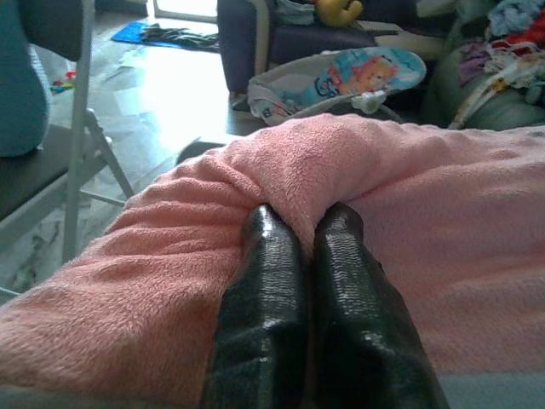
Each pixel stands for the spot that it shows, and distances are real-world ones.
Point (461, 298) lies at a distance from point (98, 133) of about 0.680 meters.
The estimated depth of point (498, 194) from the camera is 0.109 meters.
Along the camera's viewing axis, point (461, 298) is 0.090 meters out.
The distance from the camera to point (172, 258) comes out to 0.097 meters.
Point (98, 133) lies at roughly 0.636 meters from the camera.
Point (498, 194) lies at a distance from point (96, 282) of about 0.121 meters.
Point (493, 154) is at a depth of 0.137 meters.
